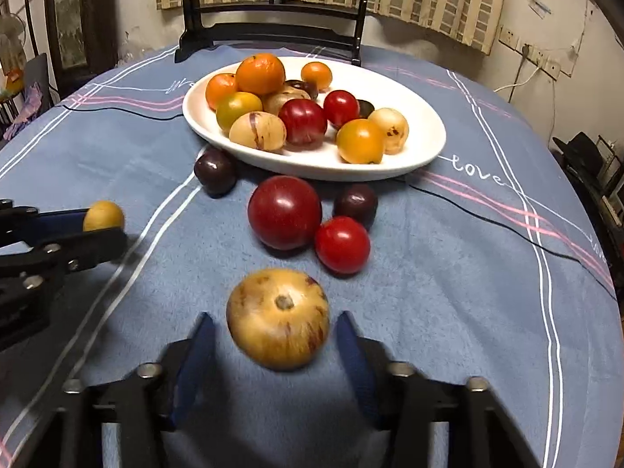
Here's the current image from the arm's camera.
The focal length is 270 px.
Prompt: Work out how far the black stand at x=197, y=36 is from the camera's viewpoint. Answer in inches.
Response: 16.7 in.

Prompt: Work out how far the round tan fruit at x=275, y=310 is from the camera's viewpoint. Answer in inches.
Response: 4.2 in.

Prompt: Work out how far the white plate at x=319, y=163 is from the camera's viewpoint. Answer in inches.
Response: 6.1 in.

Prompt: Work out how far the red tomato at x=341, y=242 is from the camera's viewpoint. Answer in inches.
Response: 5.3 in.

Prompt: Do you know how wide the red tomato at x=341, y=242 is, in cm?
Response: 3.1 cm.

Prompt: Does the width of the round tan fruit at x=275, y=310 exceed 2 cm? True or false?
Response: True.

